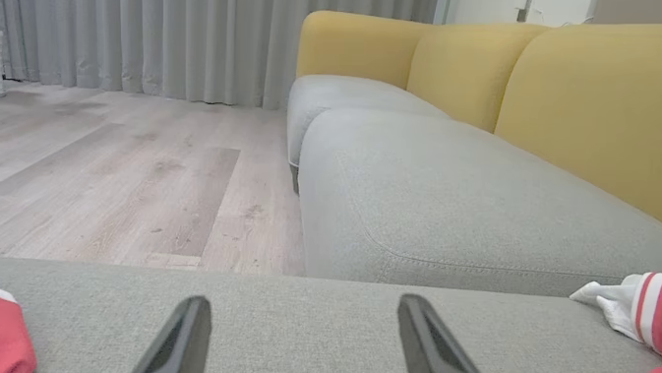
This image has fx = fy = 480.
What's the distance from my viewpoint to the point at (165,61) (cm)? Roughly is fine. 352cm.
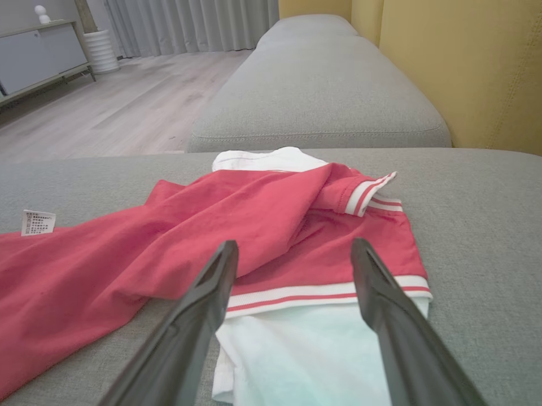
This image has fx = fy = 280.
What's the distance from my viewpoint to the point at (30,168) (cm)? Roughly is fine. 45cm.
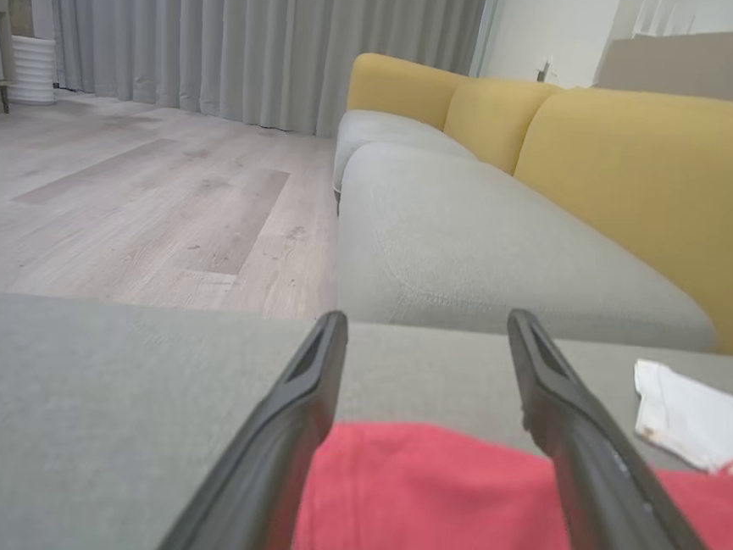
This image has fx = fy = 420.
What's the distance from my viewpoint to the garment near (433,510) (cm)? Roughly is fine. 16cm.
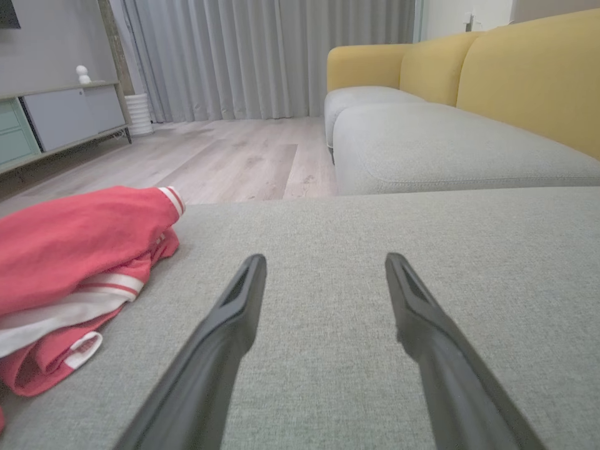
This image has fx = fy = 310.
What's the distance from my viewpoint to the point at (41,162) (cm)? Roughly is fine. 238cm.
